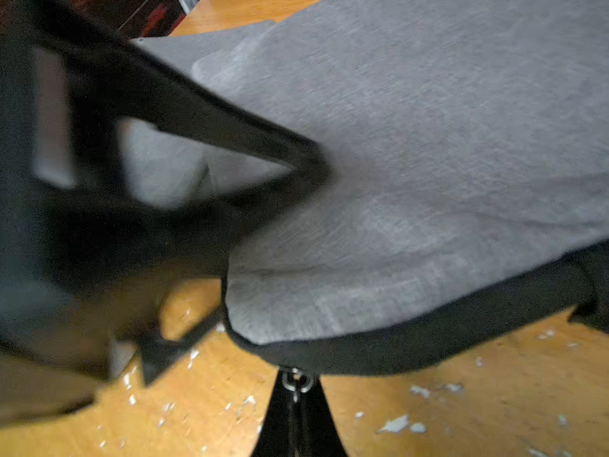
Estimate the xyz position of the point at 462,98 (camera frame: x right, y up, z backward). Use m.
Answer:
(0.082, 0.063, -0.139)

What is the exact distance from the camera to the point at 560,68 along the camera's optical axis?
13.2cm

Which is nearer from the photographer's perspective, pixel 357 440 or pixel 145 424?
pixel 357 440

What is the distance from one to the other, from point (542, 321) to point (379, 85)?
15.2cm

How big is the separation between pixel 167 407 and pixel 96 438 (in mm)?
60

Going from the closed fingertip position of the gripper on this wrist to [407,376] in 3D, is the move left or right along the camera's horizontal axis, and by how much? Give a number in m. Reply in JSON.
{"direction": "right", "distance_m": 0.062}

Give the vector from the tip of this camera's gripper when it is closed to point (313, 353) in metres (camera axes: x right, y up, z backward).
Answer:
(0.010, 0.006, -0.003)

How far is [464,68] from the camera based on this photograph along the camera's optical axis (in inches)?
5.87

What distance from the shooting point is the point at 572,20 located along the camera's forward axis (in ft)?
0.468

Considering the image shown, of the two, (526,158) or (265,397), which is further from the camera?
(265,397)

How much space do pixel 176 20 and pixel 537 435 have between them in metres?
0.750

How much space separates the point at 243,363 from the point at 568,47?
9.44 inches

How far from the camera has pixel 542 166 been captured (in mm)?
112

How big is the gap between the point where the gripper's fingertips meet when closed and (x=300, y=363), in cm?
0.6

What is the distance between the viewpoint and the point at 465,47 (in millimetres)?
157

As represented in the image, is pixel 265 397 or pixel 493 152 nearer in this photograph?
pixel 493 152

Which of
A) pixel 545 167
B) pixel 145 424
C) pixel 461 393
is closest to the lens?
pixel 545 167

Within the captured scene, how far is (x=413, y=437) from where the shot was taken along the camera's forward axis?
0.131m

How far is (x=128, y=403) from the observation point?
174 millimetres

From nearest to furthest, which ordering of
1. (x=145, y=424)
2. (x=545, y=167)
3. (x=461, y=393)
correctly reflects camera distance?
(x=545, y=167)
(x=461, y=393)
(x=145, y=424)

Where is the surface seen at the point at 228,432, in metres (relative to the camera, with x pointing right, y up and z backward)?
(-0.046, -0.114, -0.151)

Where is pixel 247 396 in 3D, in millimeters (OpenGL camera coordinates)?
(-36, -97, -157)

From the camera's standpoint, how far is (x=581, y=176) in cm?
10.8

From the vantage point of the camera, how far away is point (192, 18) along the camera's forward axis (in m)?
0.477

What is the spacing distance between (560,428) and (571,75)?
15.0 cm

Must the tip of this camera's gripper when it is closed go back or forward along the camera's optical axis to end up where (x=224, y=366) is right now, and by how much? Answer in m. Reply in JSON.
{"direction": "forward", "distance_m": 0.073}
